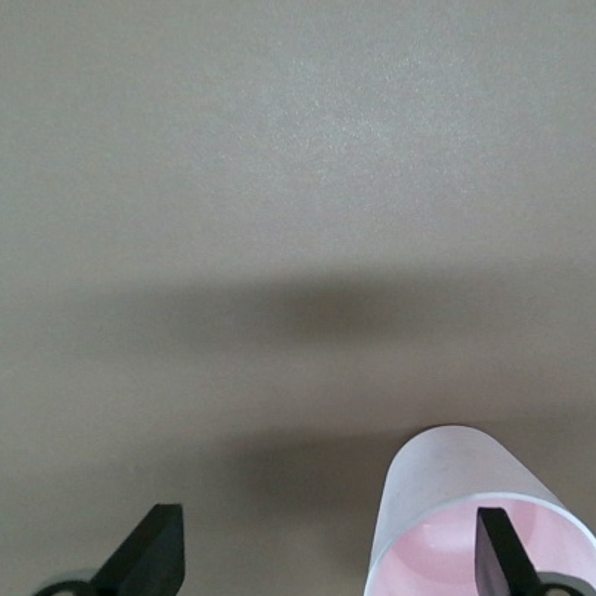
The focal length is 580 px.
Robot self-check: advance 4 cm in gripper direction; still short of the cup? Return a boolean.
false

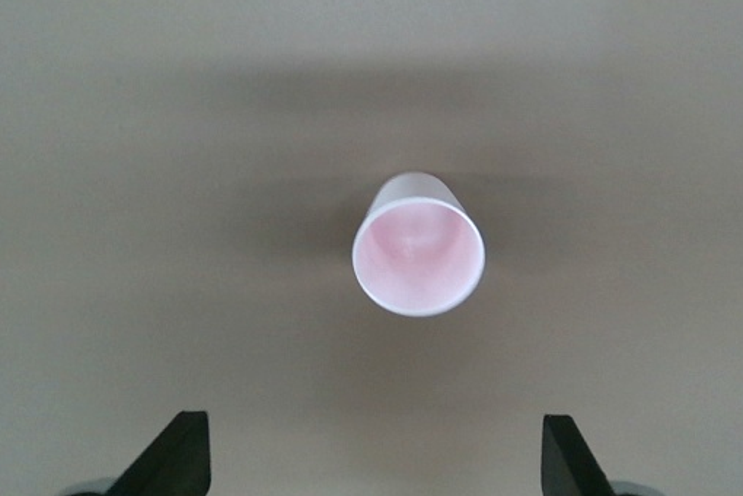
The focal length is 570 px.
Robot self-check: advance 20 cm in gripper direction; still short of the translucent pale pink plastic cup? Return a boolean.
true

